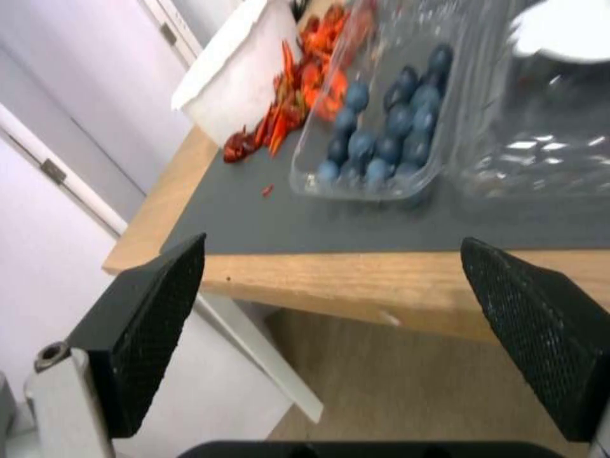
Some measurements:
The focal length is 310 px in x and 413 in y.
In terms of distance to the camera, between the spot at (412, 243) and the spot at (316, 67) the larger belongs to the spot at (316, 67).
Relative to the spot at (587, 345), the spot at (504, 311) is further back by 28 mm.
Of the spot at (579, 376) and the spot at (266, 79), the one with the larger depth is the spot at (266, 79).
The distance between the lens and the spot at (349, 340) is 1122 mm.
distance from the spot at (349, 340) to the spot at (504, 311) is roughly 1065 mm
